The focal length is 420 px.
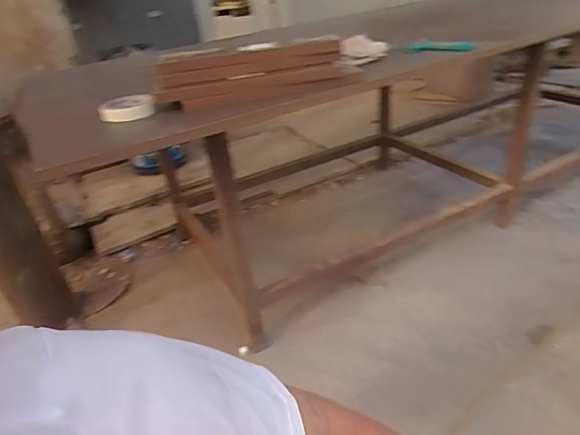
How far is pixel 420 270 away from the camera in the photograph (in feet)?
4.325

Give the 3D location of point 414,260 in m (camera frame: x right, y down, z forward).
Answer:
(0.401, 0.139, 1.364)

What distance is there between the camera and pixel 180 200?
5.031 feet

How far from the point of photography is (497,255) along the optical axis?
1.331m

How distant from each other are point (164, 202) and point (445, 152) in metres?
1.360

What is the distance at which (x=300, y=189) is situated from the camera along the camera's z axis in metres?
1.739

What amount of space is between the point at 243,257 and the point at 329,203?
0.414 metres

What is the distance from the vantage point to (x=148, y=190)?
1.824 metres

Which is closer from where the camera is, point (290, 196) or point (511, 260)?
point (511, 260)

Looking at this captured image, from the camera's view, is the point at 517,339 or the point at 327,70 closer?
the point at 327,70

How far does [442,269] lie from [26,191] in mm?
1278

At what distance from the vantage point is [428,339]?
1.091m

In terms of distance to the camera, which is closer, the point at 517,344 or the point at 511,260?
the point at 517,344

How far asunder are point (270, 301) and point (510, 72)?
2.162 meters

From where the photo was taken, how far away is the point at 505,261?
1.305m

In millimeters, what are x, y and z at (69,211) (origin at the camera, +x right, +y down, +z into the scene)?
(-866, -23, 1664)

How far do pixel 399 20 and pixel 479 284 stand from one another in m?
0.900

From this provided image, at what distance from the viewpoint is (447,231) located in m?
1.456

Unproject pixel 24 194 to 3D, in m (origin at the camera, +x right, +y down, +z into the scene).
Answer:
(-0.789, -0.069, 1.261)

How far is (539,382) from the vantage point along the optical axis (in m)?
0.939

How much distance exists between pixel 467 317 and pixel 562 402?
0.945 ft

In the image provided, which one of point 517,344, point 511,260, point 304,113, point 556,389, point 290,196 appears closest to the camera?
point 556,389

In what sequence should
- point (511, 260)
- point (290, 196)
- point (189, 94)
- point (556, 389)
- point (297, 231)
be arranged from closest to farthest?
point (189, 94) → point (556, 389) → point (511, 260) → point (297, 231) → point (290, 196)
